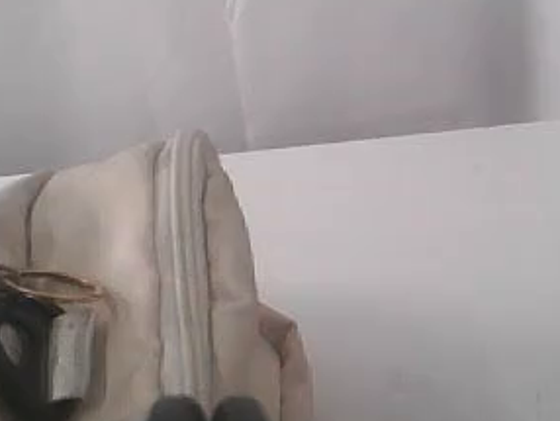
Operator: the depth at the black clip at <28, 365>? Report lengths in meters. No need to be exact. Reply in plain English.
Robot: 0.26 meters.
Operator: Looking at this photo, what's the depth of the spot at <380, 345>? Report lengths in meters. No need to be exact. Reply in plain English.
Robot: 0.49 meters.
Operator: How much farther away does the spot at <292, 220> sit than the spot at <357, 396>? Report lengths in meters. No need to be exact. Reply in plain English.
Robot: 0.18 meters farther.
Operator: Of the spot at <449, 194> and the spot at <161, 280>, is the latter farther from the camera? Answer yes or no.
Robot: No.
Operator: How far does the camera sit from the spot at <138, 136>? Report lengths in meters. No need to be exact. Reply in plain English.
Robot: The depth is 0.80 meters.
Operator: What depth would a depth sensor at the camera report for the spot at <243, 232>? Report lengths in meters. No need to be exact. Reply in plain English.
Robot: Looks like 0.31 meters.
